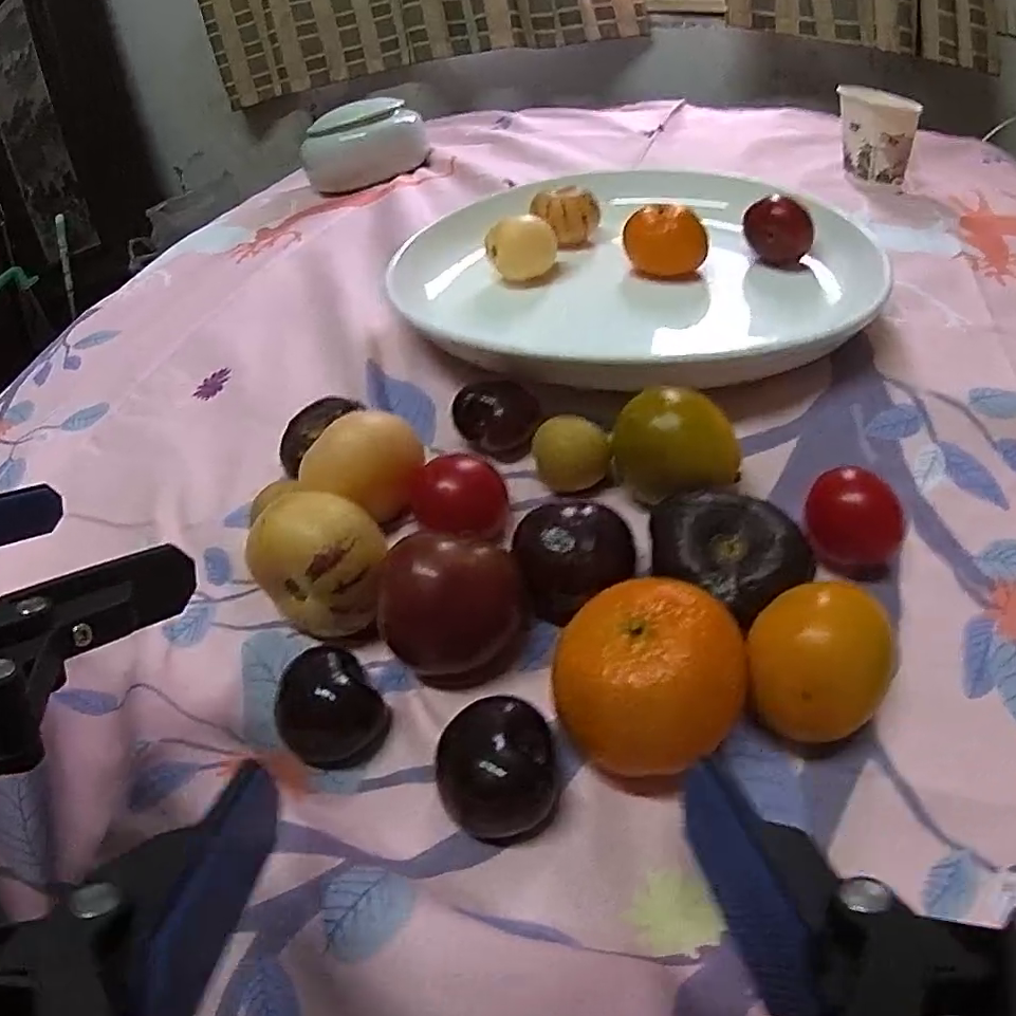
Q: If a pan meant to centre the paper cup went the right way but far too far, which edge of the view would the paper cup drift toward, left or right?
A: left
Q: If they were matching objects, which would take up more pixels in this wrist-camera shot, the paper cup or the dark plum?
A: the dark plum
Q: Which direction, right or left as seen by the camera, moves the dark plum horizontally farther from the paper cup?
A: left
Q: Pulled directly away from the camera, would the large orange at pixel (648, 676) lead the way ahead of the paper cup?
A: no
